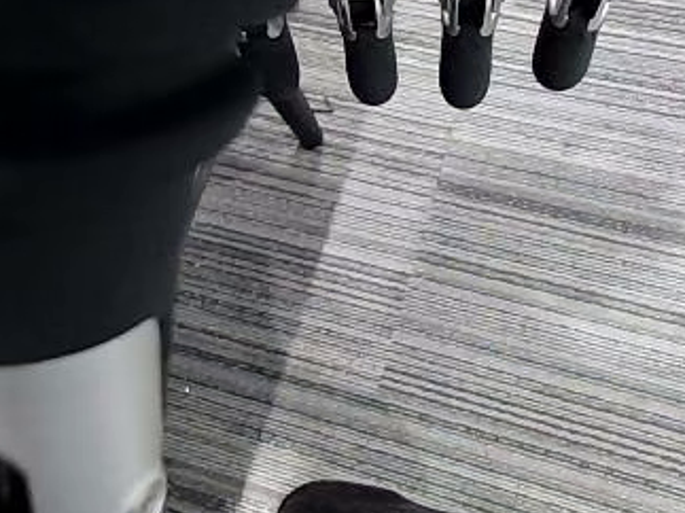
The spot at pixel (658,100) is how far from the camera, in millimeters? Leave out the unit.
604
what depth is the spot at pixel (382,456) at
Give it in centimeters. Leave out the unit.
59
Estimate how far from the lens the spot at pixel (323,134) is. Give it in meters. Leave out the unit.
0.67
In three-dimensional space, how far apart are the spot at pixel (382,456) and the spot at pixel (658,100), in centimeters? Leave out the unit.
42
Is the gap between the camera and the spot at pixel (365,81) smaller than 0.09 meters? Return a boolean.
False
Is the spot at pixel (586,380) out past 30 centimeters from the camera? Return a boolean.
True
